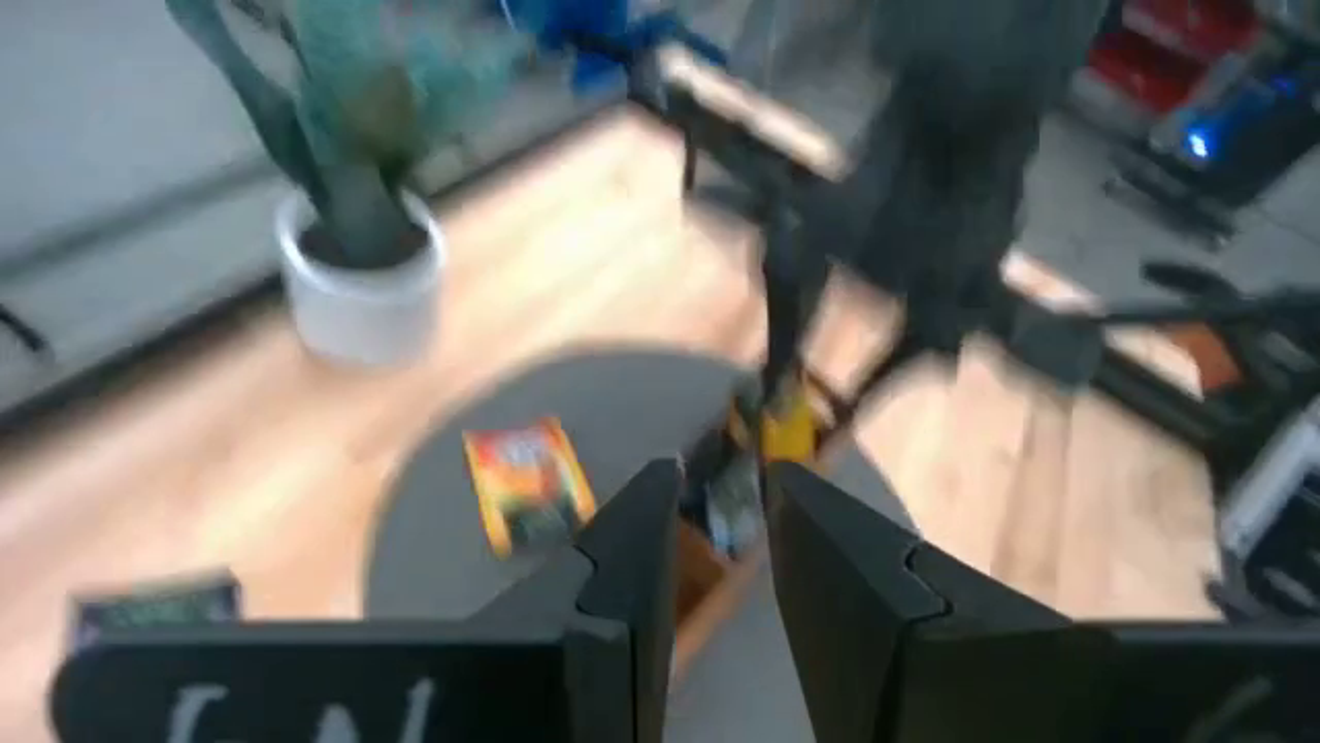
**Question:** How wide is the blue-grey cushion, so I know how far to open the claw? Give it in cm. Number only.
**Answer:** not in this picture

